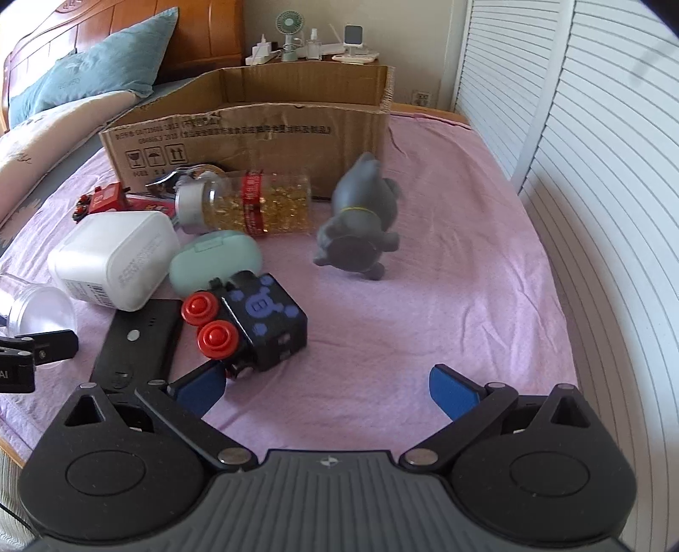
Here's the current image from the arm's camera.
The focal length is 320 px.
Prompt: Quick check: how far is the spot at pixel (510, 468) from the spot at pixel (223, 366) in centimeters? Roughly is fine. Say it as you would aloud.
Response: Twelve centimetres.

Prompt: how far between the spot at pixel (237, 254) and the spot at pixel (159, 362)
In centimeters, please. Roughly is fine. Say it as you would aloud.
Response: Eight centimetres.

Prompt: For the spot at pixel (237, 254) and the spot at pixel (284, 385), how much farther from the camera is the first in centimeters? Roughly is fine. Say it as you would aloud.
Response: Three centimetres.

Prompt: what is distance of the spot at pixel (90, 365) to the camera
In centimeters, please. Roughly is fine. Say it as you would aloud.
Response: Fifteen centimetres.

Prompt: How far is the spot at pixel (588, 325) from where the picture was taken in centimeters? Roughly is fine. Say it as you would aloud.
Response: Thirty-three centimetres.

